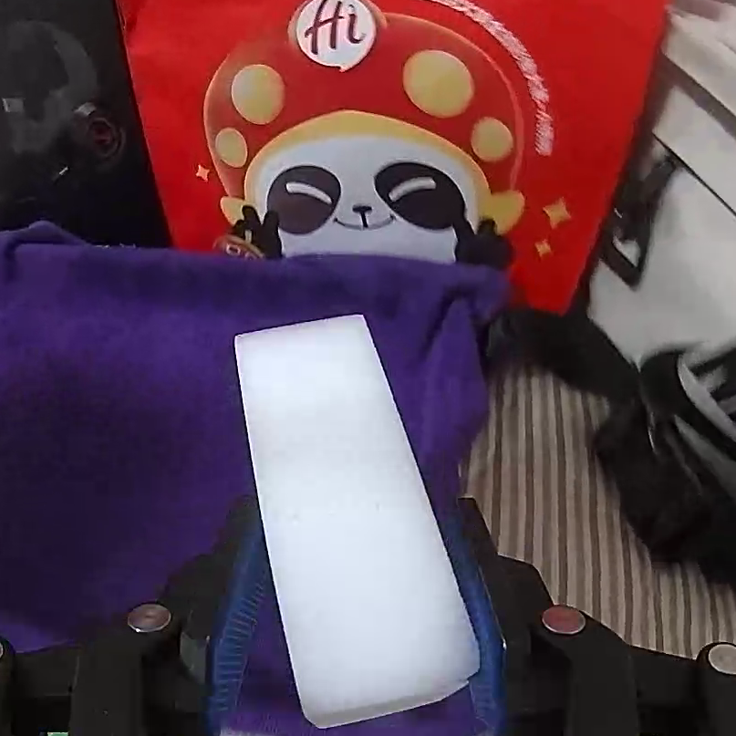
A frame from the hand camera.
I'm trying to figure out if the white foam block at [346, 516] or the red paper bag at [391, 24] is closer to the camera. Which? The nearer one is the white foam block.
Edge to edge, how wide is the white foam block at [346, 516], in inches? roughly 1.1 inches
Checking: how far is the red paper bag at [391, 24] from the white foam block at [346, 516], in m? I'd say 0.189 meters.
